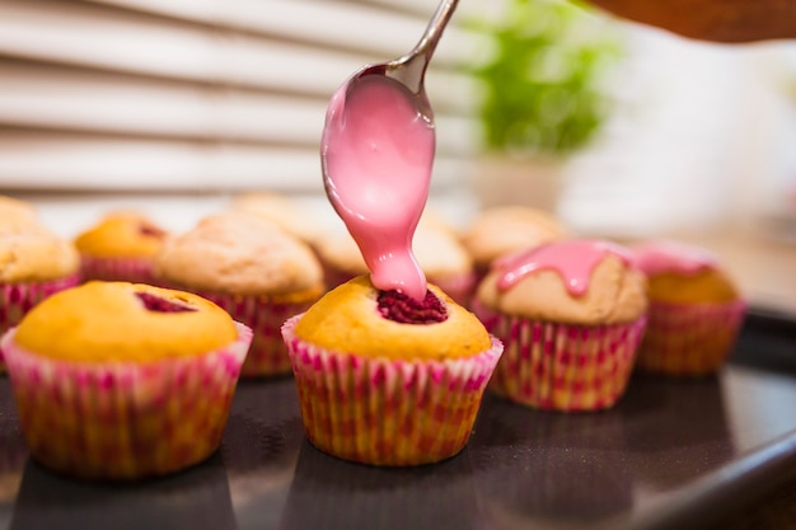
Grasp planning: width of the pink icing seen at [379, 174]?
About 3.4 centimeters
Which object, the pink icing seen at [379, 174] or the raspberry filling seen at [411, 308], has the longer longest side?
The pink icing
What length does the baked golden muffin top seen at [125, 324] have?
About 6.4 centimeters
